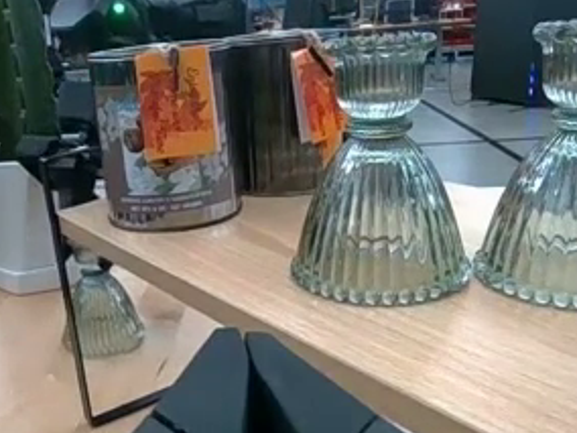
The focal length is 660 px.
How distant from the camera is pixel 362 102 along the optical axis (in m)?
0.26

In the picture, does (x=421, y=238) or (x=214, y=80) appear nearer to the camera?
(x=421, y=238)

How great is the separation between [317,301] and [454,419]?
0.08 meters

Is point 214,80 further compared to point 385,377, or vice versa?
point 214,80

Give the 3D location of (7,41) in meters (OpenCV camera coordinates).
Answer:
(-0.261, -0.163, 0.589)

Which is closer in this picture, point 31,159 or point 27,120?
point 31,159

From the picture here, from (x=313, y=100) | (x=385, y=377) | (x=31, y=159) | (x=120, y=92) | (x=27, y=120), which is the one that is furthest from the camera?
(x=27, y=120)

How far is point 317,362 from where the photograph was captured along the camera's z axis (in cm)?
21.7

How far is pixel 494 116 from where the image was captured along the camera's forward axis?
5.28 meters

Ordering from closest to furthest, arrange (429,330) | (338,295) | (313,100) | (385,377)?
(385,377), (429,330), (338,295), (313,100)

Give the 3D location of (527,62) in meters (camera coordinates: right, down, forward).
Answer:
(1.748, -1.143, 5.294)

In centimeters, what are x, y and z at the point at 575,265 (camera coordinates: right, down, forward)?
(9.5, 1.7, 23.8)

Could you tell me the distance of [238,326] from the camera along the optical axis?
0.25 meters

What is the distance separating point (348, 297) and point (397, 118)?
0.230 feet

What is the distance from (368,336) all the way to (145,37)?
383mm

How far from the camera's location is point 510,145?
4385mm

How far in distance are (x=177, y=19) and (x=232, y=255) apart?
32.2 cm

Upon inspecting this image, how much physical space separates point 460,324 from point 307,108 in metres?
0.17

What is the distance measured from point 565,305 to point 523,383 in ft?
0.18

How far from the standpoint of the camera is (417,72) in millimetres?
257

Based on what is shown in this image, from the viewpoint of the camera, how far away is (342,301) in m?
0.25

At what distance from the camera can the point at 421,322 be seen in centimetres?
23.4

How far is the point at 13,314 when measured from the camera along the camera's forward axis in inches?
23.34
